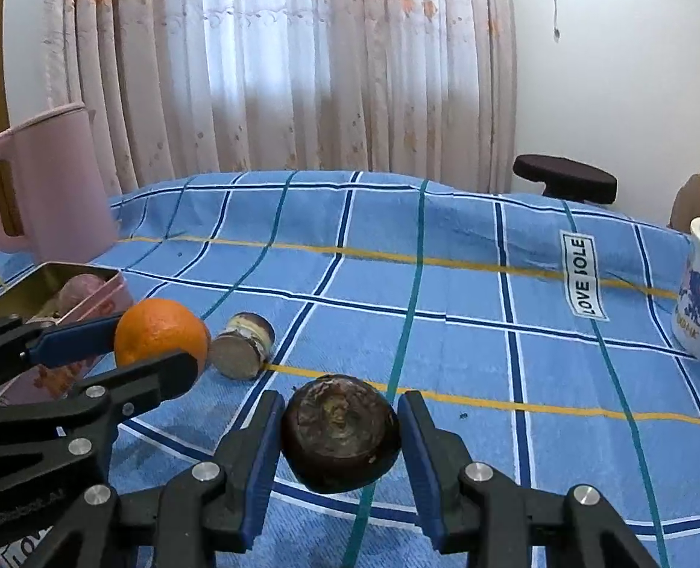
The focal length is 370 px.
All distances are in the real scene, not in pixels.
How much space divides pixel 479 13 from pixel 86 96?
1981mm

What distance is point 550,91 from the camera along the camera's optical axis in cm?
189.7

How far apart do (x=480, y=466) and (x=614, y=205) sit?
8.186 feet

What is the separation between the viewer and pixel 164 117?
0.924m

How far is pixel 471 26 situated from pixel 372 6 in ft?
2.460

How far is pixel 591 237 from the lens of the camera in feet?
0.975

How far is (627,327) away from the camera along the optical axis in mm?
245

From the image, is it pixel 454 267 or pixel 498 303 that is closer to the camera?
pixel 498 303

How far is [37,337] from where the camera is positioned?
4.80 inches

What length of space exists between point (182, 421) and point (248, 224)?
10.26 inches

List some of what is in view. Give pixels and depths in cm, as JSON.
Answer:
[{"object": "pink kettle", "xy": [44, 191], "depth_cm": 33.9}, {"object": "dark brown round fruit", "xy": [342, 432], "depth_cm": 10.4}, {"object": "large orange", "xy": [161, 333], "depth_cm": 13.9}, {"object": "small jar", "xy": [242, 351], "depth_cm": 21.1}]

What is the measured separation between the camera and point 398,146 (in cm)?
157.9

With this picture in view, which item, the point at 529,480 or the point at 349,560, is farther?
the point at 529,480

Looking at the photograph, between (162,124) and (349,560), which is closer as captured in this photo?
(349,560)

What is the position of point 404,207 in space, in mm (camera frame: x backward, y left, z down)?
(-356, -54, -75)

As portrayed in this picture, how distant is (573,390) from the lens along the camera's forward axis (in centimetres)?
19.4

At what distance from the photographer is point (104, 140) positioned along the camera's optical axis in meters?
0.805

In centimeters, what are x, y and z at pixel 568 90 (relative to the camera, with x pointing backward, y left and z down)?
(-181.1, -138.9, -124.4)
